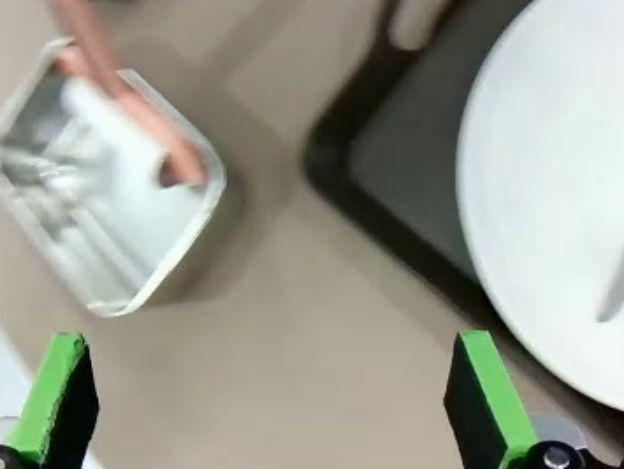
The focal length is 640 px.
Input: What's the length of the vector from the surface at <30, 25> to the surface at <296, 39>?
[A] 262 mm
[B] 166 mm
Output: A
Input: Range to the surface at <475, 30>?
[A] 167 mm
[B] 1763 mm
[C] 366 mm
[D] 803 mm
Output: C
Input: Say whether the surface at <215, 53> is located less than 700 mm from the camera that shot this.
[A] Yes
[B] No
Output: A
